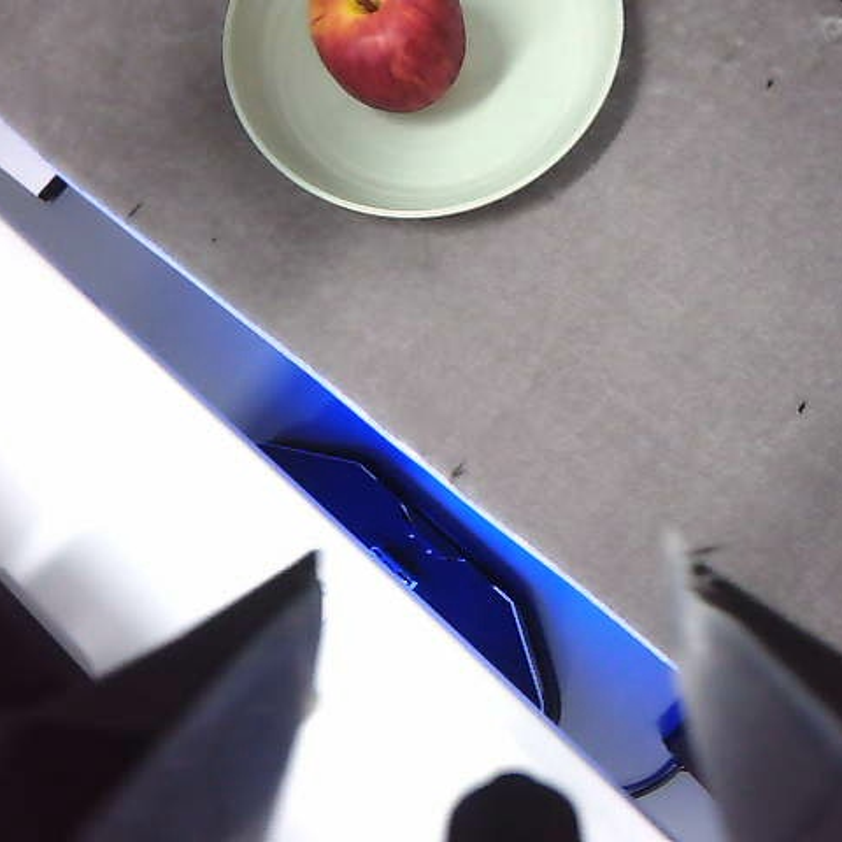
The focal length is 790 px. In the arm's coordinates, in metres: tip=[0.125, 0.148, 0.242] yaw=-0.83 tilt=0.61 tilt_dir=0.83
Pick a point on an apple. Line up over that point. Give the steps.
Apple: at (392, 53)
Spot straight below the gripper: (525, 596)
Offset right in the picture ~ -0.059 m
Offset up in the picture ~ 0.232 m
Picture right, in the arm's axes = (cos(yaw), sin(yaw)) = (cos(-0.83), sin(-0.83)) = (0.675, -0.738)
Picture up, in the arm's axes = (-sin(yaw), cos(yaw)) = (0.738, 0.675)
Move = offset right * picture right + offset up * picture up = -0.059 * (0.675, -0.738) + 0.232 * (0.738, 0.675) = (0.131, 0.200) m
New position = tip + move = (0.125, 0.148) + (0.131, 0.200) = (0.256, 0.348) m
Length of the move = sqrt(0.131**2 + 0.200**2) = 0.239 m
Lined up before moving (within 0.02 m)? 0.239 >= 0.02, so no
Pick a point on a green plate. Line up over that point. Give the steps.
Green plate: at (532, 86)
Spot straight below the gripper: (525, 596)
Offset right in the picture ~ 0.001 m
Offset up in the picture ~ 0.252 m
Picture right, in the arm's axes = (cos(yaw), sin(yaw)) = (cos(-0.83), sin(-0.83)) = (0.675, -0.738)
Picture up, in the arm's axes = (-sin(yaw), cos(yaw)) = (0.738, 0.675)
Move = offset right * picture right + offset up * picture up = 0.001 * (0.675, -0.738) + 0.252 * (0.738, 0.675) = (0.187, 0.169) m
New position = tip + move = (0.125, 0.148) + (0.187, 0.169) = (0.312, 0.317) m
Length of the move = sqrt(0.187**2 + 0.169**2) = 0.252 m
Lined up before moving (within 0.02 m)? 0.252 >= 0.02, so no
